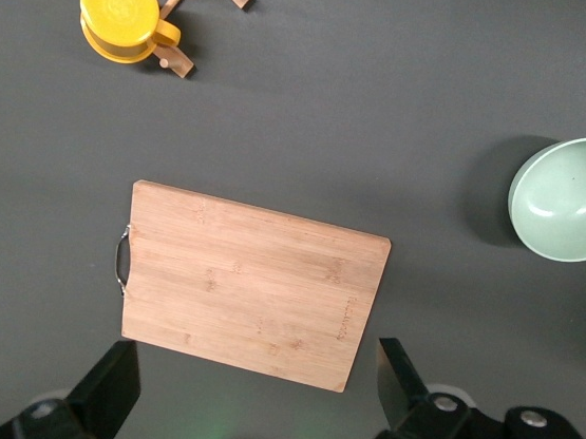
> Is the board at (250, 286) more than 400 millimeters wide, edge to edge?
no
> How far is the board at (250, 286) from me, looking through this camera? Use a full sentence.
Seen from the camera, the board at (250, 286) lies at a depth of 54.0 centimeters.
